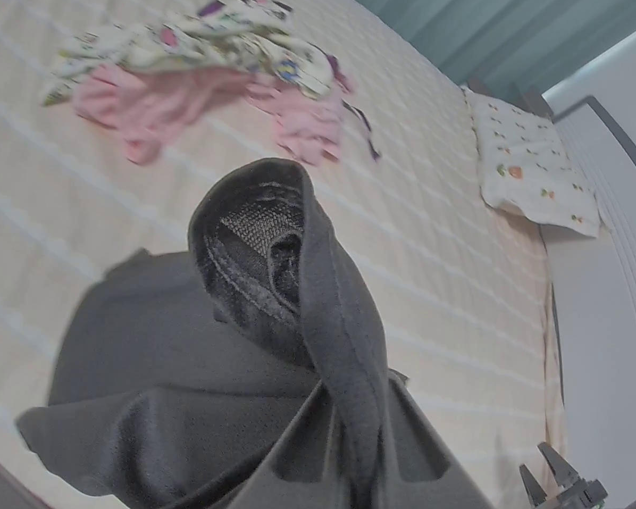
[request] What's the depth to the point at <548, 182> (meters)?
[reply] 0.592 meters
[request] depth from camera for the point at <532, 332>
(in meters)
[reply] 0.544 meters
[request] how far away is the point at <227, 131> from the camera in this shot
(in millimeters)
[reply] 345 millimeters
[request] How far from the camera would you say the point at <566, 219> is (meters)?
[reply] 0.573 meters
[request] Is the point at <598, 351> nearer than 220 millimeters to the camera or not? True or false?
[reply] false
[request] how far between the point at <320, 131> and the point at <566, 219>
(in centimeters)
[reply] 72.0 centimeters
